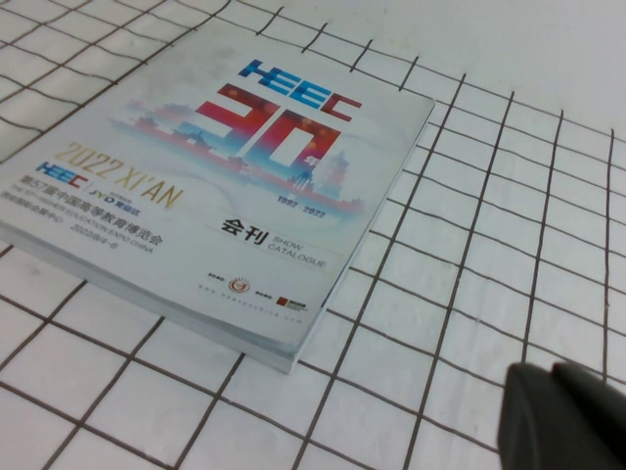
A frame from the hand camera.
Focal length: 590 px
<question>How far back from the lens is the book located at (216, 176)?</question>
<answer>38.0 cm.</answer>
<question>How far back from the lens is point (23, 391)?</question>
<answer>27.4 cm.</answer>
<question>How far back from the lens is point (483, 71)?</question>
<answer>54.9 cm.</answer>
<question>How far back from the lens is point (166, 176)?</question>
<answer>37.1 cm.</answer>
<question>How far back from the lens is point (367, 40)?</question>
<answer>55.8 cm.</answer>
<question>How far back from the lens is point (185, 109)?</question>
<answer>42.3 cm.</answer>
